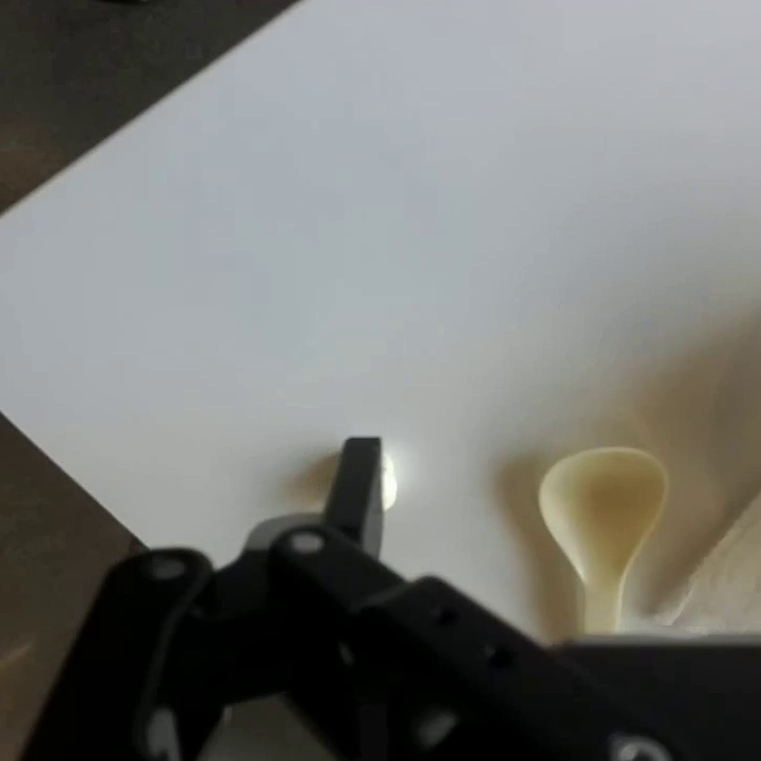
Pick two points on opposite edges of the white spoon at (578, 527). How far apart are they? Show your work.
Real size ≈ 3.2 cm
Edge pixels: (541, 513), (637, 550)
Size in pixels = √((637 − 541)² + (550 − 513)²) = 103 px
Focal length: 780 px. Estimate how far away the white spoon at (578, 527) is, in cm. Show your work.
Distance = focal length × real size / size in pixels = 780 × 3.2 / 103 = 24.2 cm
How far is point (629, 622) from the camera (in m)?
0.261
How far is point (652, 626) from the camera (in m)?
0.263
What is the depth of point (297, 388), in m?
0.218
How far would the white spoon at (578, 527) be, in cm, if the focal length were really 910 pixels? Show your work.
Distance = focal length × real size / size in pixels = 910 × 3.2 / 103 = 28.3 cm
